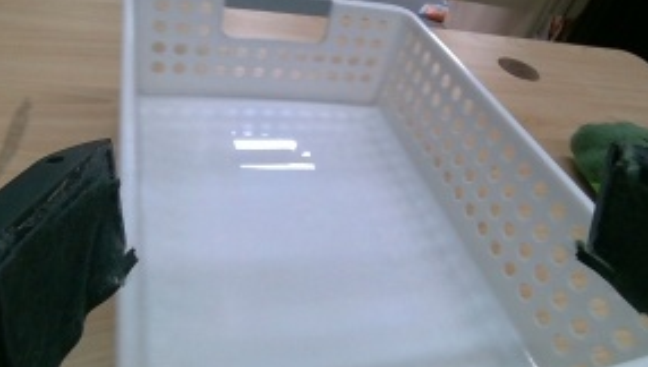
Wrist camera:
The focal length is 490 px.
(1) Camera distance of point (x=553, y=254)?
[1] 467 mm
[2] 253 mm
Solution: [2] 253 mm
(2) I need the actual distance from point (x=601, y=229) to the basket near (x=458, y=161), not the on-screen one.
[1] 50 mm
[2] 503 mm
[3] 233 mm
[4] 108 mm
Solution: [3] 233 mm
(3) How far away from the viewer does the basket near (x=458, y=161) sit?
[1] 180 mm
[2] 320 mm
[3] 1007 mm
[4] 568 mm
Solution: [2] 320 mm
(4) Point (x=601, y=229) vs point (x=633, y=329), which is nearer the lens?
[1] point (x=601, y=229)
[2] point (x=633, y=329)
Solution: [1] point (x=601, y=229)
